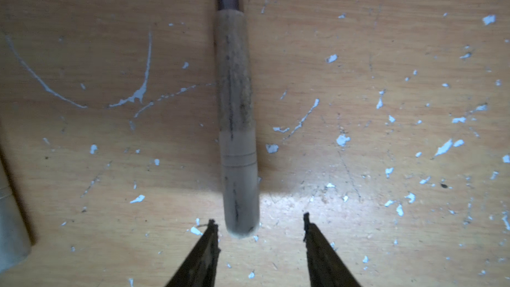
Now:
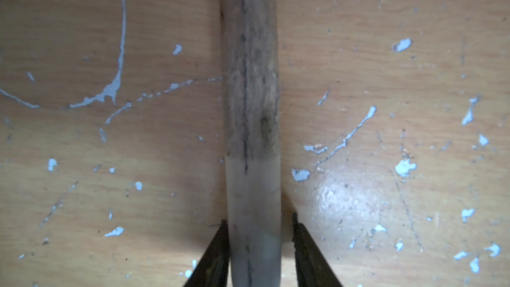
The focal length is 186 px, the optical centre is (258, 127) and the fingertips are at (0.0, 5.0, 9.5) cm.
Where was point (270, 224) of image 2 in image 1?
[249, 174]
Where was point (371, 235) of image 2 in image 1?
[325, 191]
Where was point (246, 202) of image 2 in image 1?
[233, 159]
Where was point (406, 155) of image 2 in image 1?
[342, 131]
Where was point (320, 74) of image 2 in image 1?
[281, 78]
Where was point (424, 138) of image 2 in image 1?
[353, 119]
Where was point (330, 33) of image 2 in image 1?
[285, 52]
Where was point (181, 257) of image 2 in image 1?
[188, 217]
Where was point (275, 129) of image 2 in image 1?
[250, 112]
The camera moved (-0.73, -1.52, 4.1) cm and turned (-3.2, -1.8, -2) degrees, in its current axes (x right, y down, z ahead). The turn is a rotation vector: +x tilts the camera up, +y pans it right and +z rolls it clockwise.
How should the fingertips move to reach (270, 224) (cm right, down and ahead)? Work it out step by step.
Match in image 1: (249, 174)
Lens distortion: small
Corrected for the turn = (249, 174) rotated by (3.2, 1.8, 2) degrees = (253, 163)
Shift in y = 163 - 224 = -61 px
Pixels from centre = 163 - 127 = 36 px
Depth = (focal length · move down - pixels from centre · move ahead) / shift = (186 · (-1.52) - 36 · 4.1) / (-61) = (-282.72 - 147.6) / (-61) = -430.32 / (-61) = 7.1 cm
Right of the camera ≈ 0.5 cm
Down from the camera ≈ 3.5 cm
From the fingertips = (right, down, depth) - fingertips = (0.5, 3.5, 7.1) - (0.0, 5.0, 9.5) = (0.5, -1.5, -2.4) cm
Between the fingers? no
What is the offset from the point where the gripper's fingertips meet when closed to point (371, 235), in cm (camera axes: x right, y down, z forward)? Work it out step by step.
Match in image 1: (325, 191)
Lens distortion: small
Corrected for the turn = (325, 191) rotated by (3.2, 1.8, 2) degrees = (328, 183)
Shift in y = 183 - 235 = -52 px
Pixels from centre = 183 - 127 = 56 px
Depth = (focal length · move down - pixels from centre · move ahead) / shift = (186 · (-1.52) - 56 · 4.1) / (-52) = (-282.72 - 229.6) / (-52) = -512.32 / (-52) = 9.9 cm
Right of the camera ≈ 6.0 cm
Down from the camera ≈ 5.3 cm
From the fingertips = (right, down, depth) - fingertips = (6.0, 5.3, 9.9) - (0.0, 5.0, 9.5) = (6.0, 0.3, 0.4) cm
Between the fingers? no
